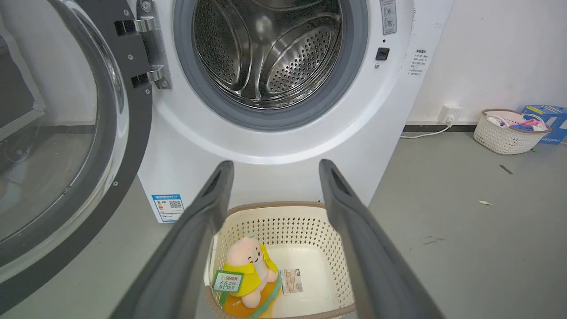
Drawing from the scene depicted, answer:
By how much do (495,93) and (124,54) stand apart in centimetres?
156.9

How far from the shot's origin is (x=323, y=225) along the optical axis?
1.797 ft

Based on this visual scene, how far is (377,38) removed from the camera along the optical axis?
1.274ft

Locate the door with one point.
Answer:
(57, 146)

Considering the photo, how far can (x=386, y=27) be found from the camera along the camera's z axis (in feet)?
1.236

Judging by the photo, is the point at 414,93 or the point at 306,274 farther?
the point at 306,274

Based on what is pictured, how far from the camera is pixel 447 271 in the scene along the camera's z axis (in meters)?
0.560

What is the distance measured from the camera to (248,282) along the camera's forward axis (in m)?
0.402

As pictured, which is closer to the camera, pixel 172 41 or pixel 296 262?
pixel 172 41

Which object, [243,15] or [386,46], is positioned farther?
[243,15]

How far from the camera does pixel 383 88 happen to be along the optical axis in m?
0.442

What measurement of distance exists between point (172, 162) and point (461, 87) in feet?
4.355

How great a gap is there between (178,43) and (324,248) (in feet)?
1.844

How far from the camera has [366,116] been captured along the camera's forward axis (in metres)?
0.469

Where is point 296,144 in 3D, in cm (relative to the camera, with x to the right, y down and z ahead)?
(3.4, -2.5, 50.5)

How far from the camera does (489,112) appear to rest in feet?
3.604

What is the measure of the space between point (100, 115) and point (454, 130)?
153.0 cm

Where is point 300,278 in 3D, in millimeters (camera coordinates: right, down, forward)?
(46, 303, 528)
